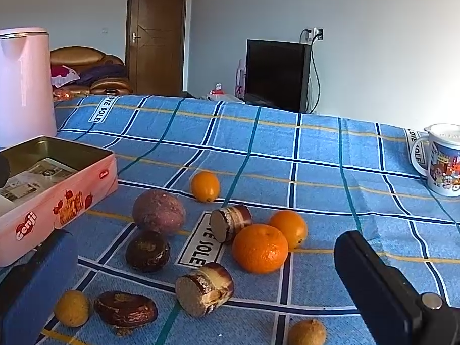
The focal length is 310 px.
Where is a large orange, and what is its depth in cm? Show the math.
Position in the image: (258, 247)
Edge pixels: (231, 248), (288, 248)
Apparent size = 288 - 231 = 57 px
Real size ≈ 4.7 cm
Distance from the camera = focal length * real size / apparent size = 310 * 4.7 / 57 = 25.6 cm
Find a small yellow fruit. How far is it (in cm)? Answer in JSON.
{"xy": [73, 308], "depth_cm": 17.3}
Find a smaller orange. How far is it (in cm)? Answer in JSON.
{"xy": [287, 222], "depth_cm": 27.7}
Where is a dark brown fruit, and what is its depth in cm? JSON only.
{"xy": [146, 252], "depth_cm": 23.9}
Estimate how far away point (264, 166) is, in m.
0.469
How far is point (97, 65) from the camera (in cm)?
369.6
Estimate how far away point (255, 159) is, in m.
0.495
